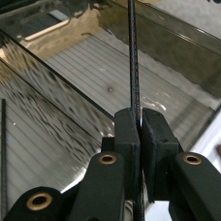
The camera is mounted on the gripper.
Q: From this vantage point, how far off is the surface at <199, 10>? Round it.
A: The camera is 39 centimetres from the surface at <199, 10>.
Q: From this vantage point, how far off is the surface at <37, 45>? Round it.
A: The camera is 31 centimetres from the surface at <37, 45>.
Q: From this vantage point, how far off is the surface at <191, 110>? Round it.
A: The camera is 28 centimetres from the surface at <191, 110>.
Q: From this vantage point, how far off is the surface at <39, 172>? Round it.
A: The camera is 21 centimetres from the surface at <39, 172>.
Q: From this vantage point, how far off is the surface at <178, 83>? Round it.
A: The camera is 30 centimetres from the surface at <178, 83>.
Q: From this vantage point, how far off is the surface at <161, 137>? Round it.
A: The camera is 8 centimetres from the surface at <161, 137>.
